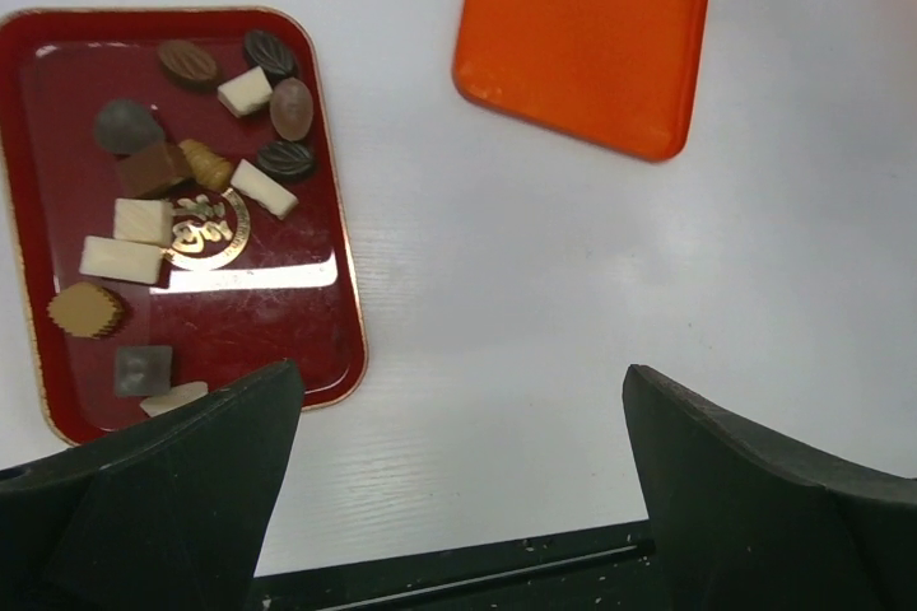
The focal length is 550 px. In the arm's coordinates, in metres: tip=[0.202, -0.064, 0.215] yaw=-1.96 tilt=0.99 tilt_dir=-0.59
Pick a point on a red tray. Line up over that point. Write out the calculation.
Red tray: at (246, 315)
Spot straight below the gripper: (383, 360)
Offset right in the picture ≈ -0.082 m
Offset up in the picture ≈ 0.026 m
Picture right, in the arm's axes = (cos(yaw), sin(yaw)) = (cos(-1.96), sin(-1.96)) = (-0.379, -0.925)
Picture up, in the arm's axes = (-sin(yaw), cos(yaw)) = (0.925, -0.379)
Move = offset right × picture right + offset up × picture up = -0.082 × (-0.379, -0.925) + 0.026 × (0.925, -0.379) = (0.055, 0.066) m
Target = tip + move = (0.202, -0.064) + (0.055, 0.066) = (0.257, 0.002) m
Distance to move = √(0.055² + 0.066²) = 0.086 m
Already lined up (within 0.02 m)? 0.086 ≥ 0.02, so no
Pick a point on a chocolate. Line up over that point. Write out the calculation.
Chocolate: at (126, 130)
Spot straight below the gripper: (383, 360)
Offset right in the picture ≈ -0.144 m
Offset up in the picture ≈ 0.125 m
Picture right, in the arm's axes = (cos(yaw), sin(yaw)) = (cos(-1.96), sin(-1.96)) = (-0.379, -0.925)
Picture up, in the arm's axes = (-sin(yaw), cos(yaw)) = (0.925, -0.379)
Move = offset right × picture right + offset up × picture up = -0.144 × (-0.379, -0.925) + 0.125 × (0.925, -0.379) = (0.170, 0.086) m
Target = tip + move = (0.202, -0.064) + (0.170, 0.086) = (0.372, 0.022) m
Distance to move = √(0.170² + 0.086²) = 0.191 m
Already lined up (within 0.02 m)? 0.191 ≥ 0.02, so no
